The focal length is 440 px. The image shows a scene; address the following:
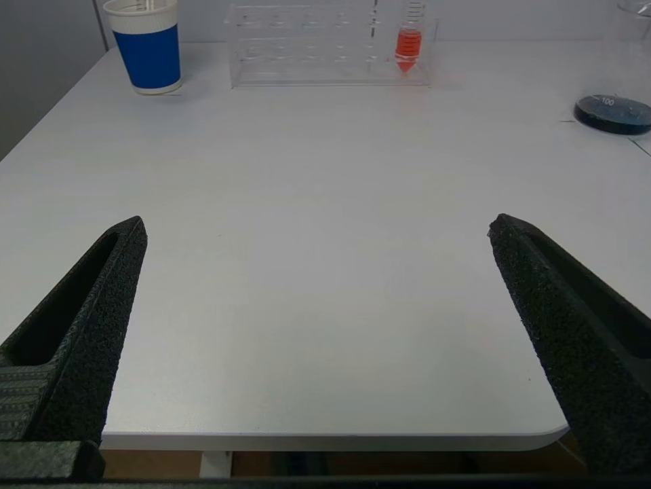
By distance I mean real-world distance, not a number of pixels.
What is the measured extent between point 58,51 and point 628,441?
0.84m

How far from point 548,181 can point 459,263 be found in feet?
0.45

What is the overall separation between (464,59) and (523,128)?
0.20 metres

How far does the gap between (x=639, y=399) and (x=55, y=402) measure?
0.09 metres

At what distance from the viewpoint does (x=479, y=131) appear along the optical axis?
1.433ft

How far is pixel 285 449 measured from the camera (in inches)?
8.36

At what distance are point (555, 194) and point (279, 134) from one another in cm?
24.5

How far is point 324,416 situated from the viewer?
0.21m

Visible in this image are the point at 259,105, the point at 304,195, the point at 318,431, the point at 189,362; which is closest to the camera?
the point at 318,431

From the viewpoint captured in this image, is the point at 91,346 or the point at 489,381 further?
the point at 489,381

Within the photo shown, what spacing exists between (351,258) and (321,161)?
0.413 ft

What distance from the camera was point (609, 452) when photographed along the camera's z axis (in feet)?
0.26

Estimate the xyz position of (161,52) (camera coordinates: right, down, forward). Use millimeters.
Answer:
(-180, -210, 462)

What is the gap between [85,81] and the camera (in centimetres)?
51.9

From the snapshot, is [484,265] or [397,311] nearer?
[397,311]

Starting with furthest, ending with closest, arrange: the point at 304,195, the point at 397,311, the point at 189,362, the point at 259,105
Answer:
the point at 259,105 > the point at 304,195 > the point at 397,311 > the point at 189,362

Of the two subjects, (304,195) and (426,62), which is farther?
(426,62)

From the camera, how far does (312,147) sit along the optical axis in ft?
1.34

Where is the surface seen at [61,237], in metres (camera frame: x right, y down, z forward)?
(-0.193, -0.005, 0.302)

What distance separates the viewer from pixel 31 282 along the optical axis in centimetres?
26.8

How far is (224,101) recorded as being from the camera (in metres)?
0.48

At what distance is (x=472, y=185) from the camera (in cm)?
36.6

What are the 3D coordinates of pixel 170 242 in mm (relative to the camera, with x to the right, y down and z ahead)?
(-110, -2, 303)
